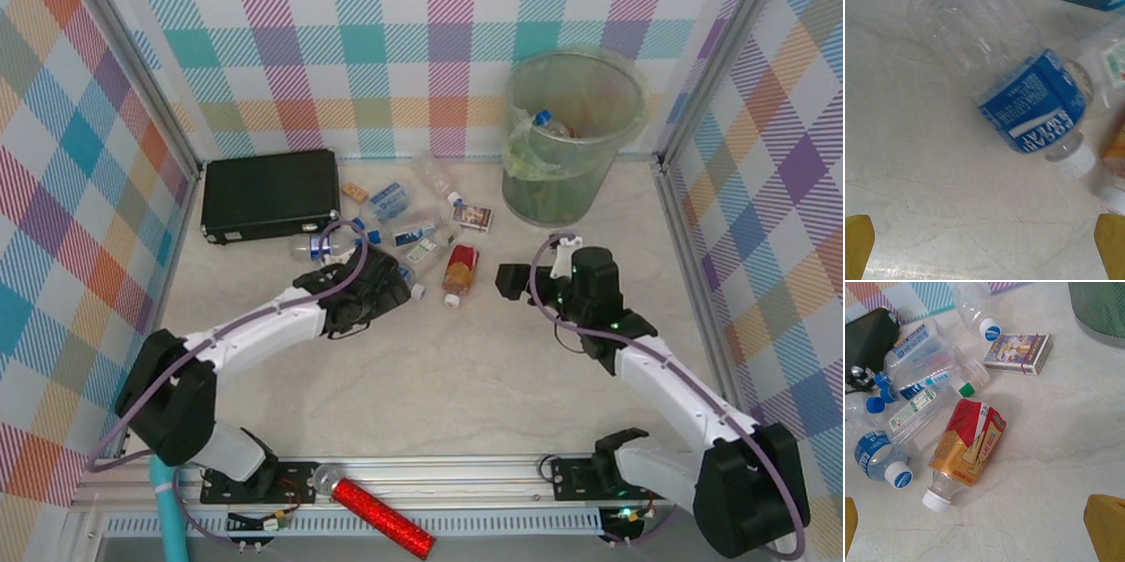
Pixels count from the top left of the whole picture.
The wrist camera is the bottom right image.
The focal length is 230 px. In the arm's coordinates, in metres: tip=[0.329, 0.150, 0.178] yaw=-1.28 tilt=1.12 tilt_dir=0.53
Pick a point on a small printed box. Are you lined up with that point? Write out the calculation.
Small printed box: pixel (1019, 346)
Where the gripper would land if lowered vertically: (1047, 548)
Error right in the image ≈ 0.016 m (measured parallel to the ground, though from here the point appears left of the landing spot)
Error up in the image ≈ 0.254 m
Image right, in the arm's axes = (cos(yaw), sin(yaw)) = (cos(-1.28), sin(-1.28)) = (0.287, -0.958)
Image up, in the arm's axes = (-sin(yaw), cos(yaw)) = (0.958, 0.287)
Move = error right * image right + error up * image up = 0.016 * (0.287, -0.958) + 0.254 * (0.958, 0.287) = (0.248, 0.058) m
Goal = tip + move = (0.329, 0.150) + (0.248, 0.058) = (0.577, 0.208) m
Distance to move = sqrt(0.248^2 + 0.058^2) = 0.255 m
Lined up (within 0.02 m)? 0.255 >= 0.02, so no
